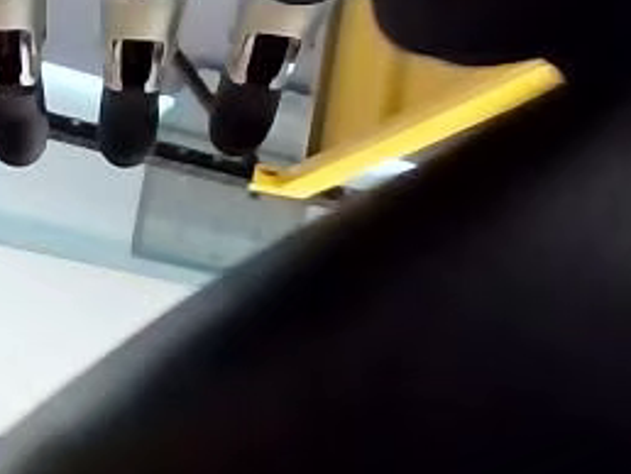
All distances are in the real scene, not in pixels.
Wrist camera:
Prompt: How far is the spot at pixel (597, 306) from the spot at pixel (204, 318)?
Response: 41 mm.

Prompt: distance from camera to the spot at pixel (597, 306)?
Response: 72 mm.

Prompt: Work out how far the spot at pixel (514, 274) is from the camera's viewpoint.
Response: 75 mm.

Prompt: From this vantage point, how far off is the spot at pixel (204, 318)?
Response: 88 mm.

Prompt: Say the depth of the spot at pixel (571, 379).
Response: 70 mm.

